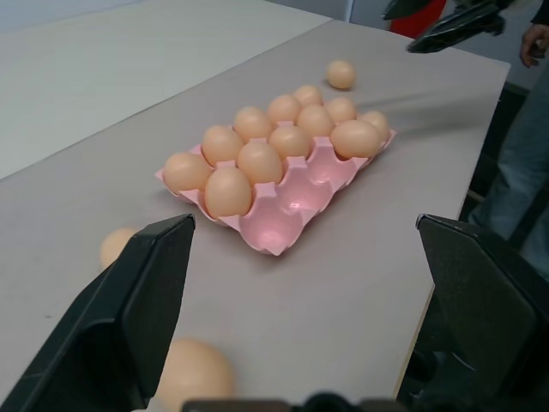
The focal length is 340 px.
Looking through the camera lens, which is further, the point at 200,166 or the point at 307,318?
the point at 200,166

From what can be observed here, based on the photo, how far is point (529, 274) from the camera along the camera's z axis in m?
0.07

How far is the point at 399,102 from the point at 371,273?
1.010ft

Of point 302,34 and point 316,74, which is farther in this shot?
point 302,34

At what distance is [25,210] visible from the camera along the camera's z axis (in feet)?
0.91

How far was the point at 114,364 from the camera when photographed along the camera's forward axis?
0.06m

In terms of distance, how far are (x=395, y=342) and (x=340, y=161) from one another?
0.17 m

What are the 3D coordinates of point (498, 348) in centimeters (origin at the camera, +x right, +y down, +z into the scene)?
(4.6, 2.9, 6.8)

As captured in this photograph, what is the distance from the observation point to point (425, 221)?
0.333 feet

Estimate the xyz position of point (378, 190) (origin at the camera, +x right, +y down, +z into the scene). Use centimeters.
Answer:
(10.2, -1.7, 33.3)

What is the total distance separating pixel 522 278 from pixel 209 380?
147mm

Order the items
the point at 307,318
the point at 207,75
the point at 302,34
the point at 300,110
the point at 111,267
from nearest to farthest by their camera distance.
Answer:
the point at 111,267
the point at 307,318
the point at 300,110
the point at 207,75
the point at 302,34

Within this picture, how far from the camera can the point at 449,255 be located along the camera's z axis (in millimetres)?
87

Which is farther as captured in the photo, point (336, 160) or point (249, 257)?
point (336, 160)

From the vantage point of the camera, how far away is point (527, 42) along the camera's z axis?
65.6 cm

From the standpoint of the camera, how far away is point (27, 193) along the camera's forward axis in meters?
0.29

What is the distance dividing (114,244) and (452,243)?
0.20 meters

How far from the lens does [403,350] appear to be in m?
0.22

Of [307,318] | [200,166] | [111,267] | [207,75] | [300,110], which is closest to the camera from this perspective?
[111,267]

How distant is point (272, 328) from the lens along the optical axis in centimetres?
21.7

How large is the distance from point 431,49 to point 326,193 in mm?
183

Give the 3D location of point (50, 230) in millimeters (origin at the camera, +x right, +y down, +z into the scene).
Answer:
(-176, 18, 263)

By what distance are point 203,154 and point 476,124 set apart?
35.5cm
